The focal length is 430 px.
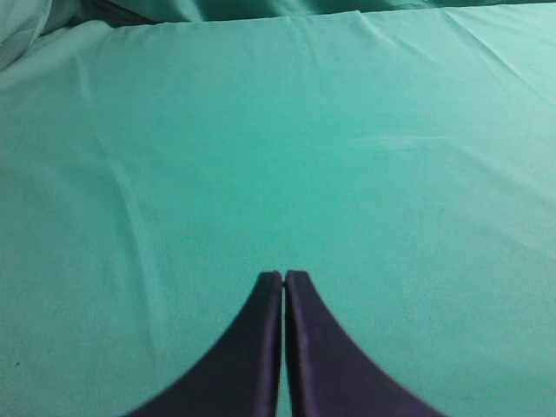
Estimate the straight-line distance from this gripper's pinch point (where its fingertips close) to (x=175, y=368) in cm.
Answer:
15.2

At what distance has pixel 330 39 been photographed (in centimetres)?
54.0

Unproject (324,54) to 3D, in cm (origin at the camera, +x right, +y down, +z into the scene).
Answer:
(5.6, -16.8, 51.4)

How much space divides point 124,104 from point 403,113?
283 mm

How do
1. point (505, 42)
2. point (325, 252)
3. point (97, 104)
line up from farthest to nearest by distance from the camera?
point (505, 42) > point (97, 104) > point (325, 252)

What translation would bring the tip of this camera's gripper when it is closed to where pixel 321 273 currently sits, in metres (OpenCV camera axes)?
(0.027, 0.021, 0.165)

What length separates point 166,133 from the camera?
407mm

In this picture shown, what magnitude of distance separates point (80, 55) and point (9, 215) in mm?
266

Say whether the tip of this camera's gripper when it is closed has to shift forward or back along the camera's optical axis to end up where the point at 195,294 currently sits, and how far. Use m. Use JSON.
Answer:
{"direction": "forward", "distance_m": 0.157}

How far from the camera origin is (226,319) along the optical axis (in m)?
0.264

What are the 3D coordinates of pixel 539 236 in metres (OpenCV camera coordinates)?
(0.185, 0.030, 0.305)

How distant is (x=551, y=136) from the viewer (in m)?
0.392

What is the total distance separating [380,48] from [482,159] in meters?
0.218

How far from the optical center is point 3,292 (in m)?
0.286

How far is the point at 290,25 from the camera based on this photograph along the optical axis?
572mm

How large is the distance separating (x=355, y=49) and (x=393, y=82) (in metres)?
0.085

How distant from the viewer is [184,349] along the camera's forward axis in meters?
0.251

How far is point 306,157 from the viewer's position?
0.375 m

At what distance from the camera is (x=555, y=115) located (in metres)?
0.417

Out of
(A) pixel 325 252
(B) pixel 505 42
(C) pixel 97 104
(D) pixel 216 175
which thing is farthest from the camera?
(B) pixel 505 42

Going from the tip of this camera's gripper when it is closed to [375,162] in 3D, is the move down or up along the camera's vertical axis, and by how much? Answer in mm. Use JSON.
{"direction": "up", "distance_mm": 59}

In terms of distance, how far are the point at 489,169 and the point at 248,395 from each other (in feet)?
1.147

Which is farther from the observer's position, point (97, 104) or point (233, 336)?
point (97, 104)

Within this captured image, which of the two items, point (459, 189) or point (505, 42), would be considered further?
point (505, 42)

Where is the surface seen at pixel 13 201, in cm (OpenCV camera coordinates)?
(-21.2, 0.6, 34.6)

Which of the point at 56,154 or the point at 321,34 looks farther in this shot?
the point at 321,34

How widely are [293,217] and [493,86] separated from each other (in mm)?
287
